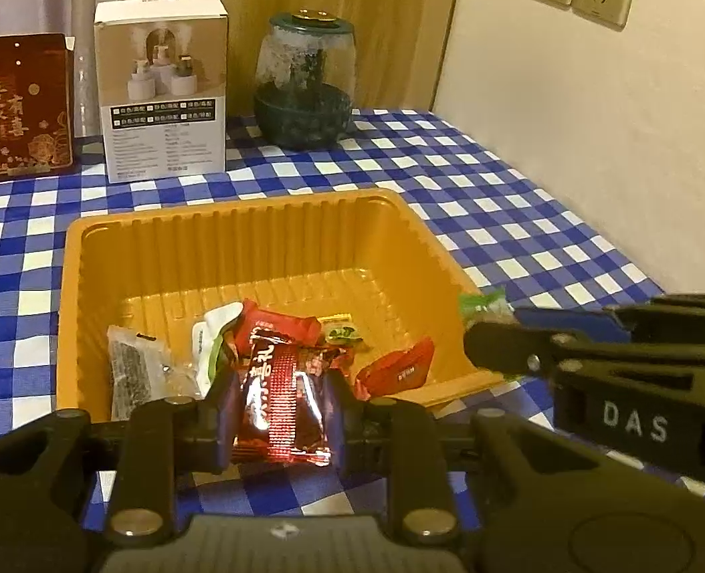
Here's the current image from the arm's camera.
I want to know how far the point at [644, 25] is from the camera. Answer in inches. The depth is 17.8 inches.
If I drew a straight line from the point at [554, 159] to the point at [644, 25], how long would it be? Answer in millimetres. 230 millimetres
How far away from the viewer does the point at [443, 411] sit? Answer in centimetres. It's roughly 34.1 centimetres from the lens.
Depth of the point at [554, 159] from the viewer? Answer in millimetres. The depth is 631 millimetres.
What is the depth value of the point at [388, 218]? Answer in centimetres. About 42.1 centimetres.
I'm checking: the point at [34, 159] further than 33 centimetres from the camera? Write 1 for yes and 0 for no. 1
